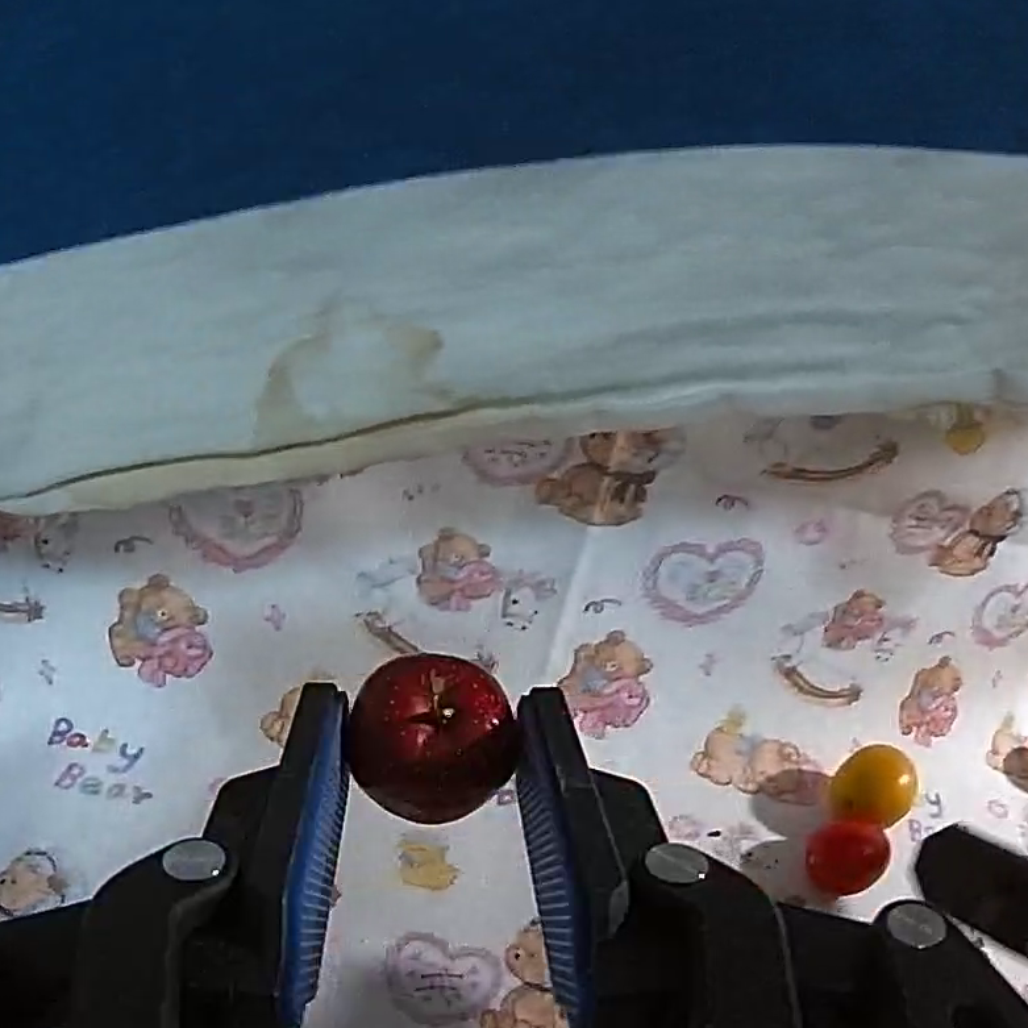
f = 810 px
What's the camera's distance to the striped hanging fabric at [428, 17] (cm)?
10.2 cm or so.
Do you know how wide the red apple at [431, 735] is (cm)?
Around 2.6 cm across.
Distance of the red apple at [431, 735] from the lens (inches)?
Estimated at 4.4 in.
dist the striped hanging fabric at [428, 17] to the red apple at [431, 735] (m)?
Roughly 0.103 m in a straight line.
